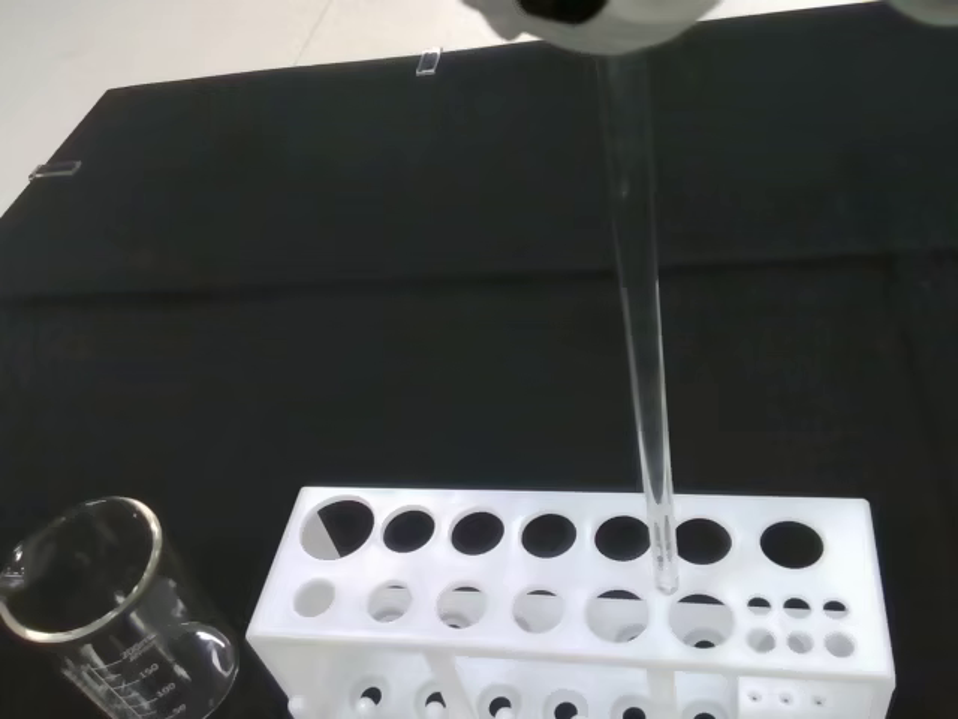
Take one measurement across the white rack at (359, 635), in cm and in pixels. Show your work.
Real size: about 22.9 cm
Edge pixels: (258, 602), (883, 602)
Size in pixels = 883 - 258 = 625 px
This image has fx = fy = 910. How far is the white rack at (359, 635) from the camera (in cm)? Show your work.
Depth = focal length * real size / size in pixels = 910 * 22.9 / 625 = 33.3 cm
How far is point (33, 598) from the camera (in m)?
0.390
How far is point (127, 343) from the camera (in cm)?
63.6
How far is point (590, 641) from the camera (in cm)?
32.0
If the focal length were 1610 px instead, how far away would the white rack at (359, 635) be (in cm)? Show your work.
Depth = focal length * real size / size in pixels = 1610 * 22.9 / 625 = 59.0 cm
